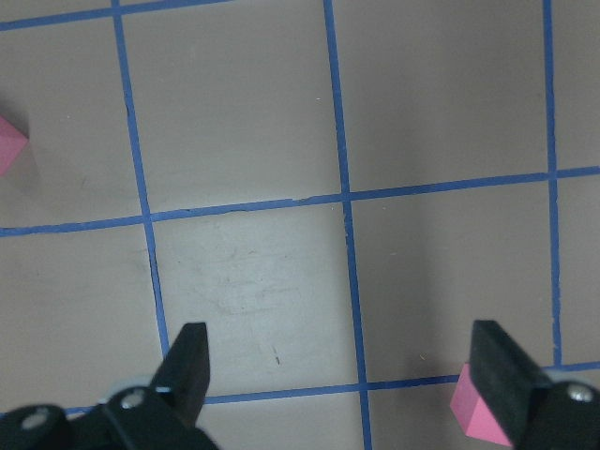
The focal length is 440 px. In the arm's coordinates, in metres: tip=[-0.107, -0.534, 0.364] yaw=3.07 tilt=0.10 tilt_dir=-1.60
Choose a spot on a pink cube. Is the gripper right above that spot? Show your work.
Pink cube: pixel (478, 422)
Where the gripper would land: (326, 224)
Error right in the picture: about 0.164 m
Error up in the picture: about -0.217 m
Picture right, in the arm's axes = (cos(yaw), sin(yaw)) = (cos(3.07), sin(3.07)) = (-0.997, 0.072)
Picture up, in the arm's axes = (-sin(yaw), cos(yaw)) = (-0.072, -0.997)
Move = error right * picture right + error up * picture up = 0.164 * (-0.997, 0.072) + (-0.217) * (-0.072, -0.997) = (-0.148, 0.228) m
Target = tip + move = (-0.107, -0.534) + (-0.148, 0.228) = (-0.255, -0.306) m
Distance to move = sqrt((-0.148)^2 + 0.228^2) = 0.272 m
Lined up (within 0.02 m)? 0.272 >= 0.02, so no
